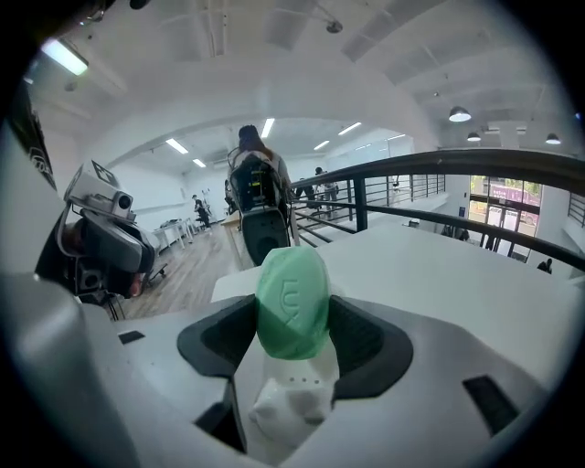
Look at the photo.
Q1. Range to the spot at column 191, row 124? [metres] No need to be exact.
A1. 1.5

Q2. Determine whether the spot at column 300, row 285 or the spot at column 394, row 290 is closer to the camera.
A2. spot at column 300, row 285

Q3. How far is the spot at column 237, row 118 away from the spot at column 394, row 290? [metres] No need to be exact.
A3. 2.6

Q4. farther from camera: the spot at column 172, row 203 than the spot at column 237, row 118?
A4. Yes

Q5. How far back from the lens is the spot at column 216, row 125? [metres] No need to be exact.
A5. 1.6

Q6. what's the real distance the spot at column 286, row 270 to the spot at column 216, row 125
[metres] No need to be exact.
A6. 2.5

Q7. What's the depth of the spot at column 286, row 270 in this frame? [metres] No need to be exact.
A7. 0.1

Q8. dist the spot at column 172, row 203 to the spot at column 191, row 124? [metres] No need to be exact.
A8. 4.9

